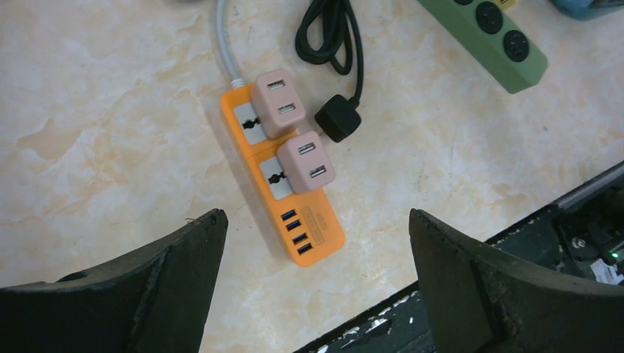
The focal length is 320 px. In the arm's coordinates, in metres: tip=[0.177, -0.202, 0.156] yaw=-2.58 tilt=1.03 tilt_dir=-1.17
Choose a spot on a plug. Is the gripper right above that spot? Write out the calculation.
Plug: pixel (302, 156)
Going straight down, the gripper lands at: (279, 219)
Gap right in the image ≈ 0.007 m
Gap up in the image ≈ 0.044 m
Image right, in the arm's axes = (cos(yaw), sin(yaw)) = (cos(-2.58), sin(-2.58)) = (-0.846, -0.533)
Image up, in the arm's axes = (-sin(yaw), cos(yaw)) = (0.533, -0.846)
Move = gap right × image right + gap up × image up = 0.007 × (-0.846, -0.533) + 0.044 × (0.533, -0.846) = (0.018, -0.041) m
Goal = tip + move = (0.177, -0.202) + (0.018, -0.041) = (0.195, -0.243) m
Distance to move = √(0.018² + (-0.041)²) = 0.045 m
Lined up (within 0.02 m)? 0.045 ≥ 0.02, so no
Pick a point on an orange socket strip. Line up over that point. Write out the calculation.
Orange socket strip: pixel (302, 216)
Going straight down, the gripper lands at: (279, 219)
Gap right in the image ≈ 0.020 m
Gap up in the image ≈ 0.003 m
Image right, in the arm's axes = (cos(yaw), sin(yaw)) = (cos(-2.58), sin(-2.58)) = (-0.846, -0.533)
Image up, in the arm's axes = (-sin(yaw), cos(yaw)) = (0.533, -0.846)
Move = gap right × image right + gap up × image up = 0.020 × (-0.846, -0.533) + 0.003 × (0.533, -0.846) = (-0.015, -0.013) m
Goal = tip + move = (0.177, -0.202) + (-0.015, -0.013) = (0.162, -0.215) m
Distance to move = √((-0.015)² + (-0.013)²) = 0.01985 m
Lined up already (within 0.02 m)? 0.01985 < 0.02, so yes
